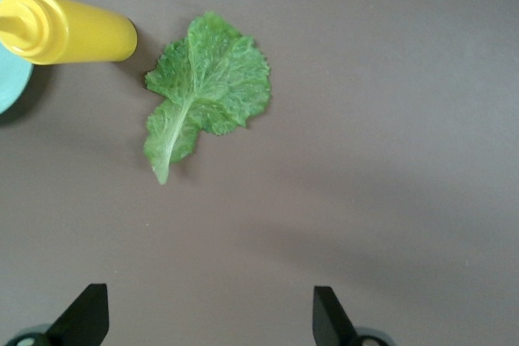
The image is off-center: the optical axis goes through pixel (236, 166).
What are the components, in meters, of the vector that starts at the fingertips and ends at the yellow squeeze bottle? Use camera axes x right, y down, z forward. (-0.111, -0.148, 0.059)
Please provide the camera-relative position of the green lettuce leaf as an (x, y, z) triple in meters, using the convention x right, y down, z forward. (-0.025, -0.092, 0.351)
